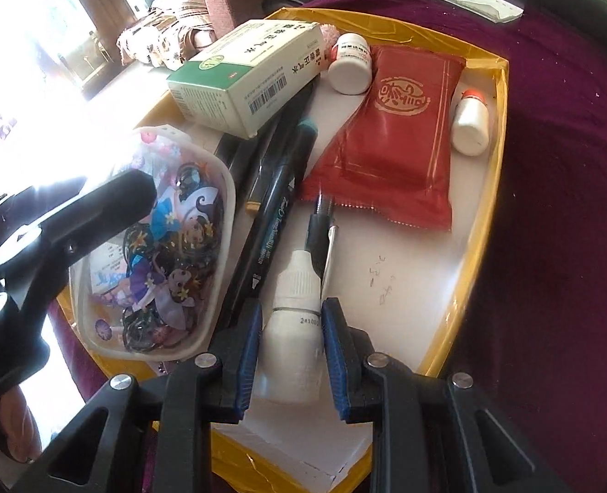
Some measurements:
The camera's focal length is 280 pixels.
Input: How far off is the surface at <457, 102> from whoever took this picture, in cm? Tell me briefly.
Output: From the lens, the surface at <457, 102> is about 18.2 cm away.
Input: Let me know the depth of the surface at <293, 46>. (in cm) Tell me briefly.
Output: The distance between the lens and the surface at <293, 46> is 17.1 cm.
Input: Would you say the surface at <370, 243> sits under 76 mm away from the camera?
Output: No.
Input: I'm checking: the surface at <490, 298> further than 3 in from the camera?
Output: Yes.
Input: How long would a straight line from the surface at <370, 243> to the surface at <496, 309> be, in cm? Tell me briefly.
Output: The distance separating the surface at <370, 243> and the surface at <496, 309> is roughly 9.0 cm.
